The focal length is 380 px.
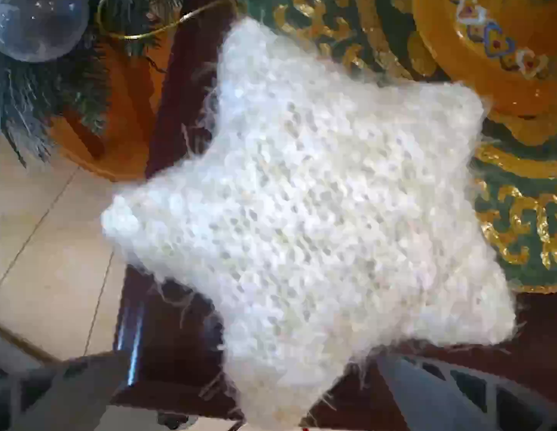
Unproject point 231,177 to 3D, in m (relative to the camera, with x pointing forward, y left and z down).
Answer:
(0.089, 0.011, -0.009)

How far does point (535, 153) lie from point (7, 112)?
0.369 metres

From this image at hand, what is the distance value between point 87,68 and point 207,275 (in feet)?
0.926

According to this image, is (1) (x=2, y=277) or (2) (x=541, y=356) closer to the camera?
(2) (x=541, y=356)

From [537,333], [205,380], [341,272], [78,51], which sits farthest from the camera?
[78,51]

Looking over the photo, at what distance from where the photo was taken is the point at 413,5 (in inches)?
6.75

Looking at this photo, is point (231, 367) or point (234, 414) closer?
point (231, 367)

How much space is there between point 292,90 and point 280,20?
0.251 feet

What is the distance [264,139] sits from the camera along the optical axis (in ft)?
0.297

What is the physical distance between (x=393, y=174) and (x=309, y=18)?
0.104m

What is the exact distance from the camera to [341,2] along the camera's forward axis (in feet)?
0.535

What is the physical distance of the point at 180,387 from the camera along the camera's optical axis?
4.60 inches

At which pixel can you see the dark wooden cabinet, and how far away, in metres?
(172, 344), 0.118 metres

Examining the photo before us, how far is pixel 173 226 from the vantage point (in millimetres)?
92

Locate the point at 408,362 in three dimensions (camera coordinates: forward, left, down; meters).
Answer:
(0.093, -0.034, 0.038)

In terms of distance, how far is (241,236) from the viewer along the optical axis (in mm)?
87

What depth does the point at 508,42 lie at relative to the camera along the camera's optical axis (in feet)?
0.500

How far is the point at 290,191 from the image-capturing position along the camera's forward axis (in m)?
0.086

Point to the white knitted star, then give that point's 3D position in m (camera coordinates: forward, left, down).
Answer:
(305,217), at (0.084, -0.006, 0.000)
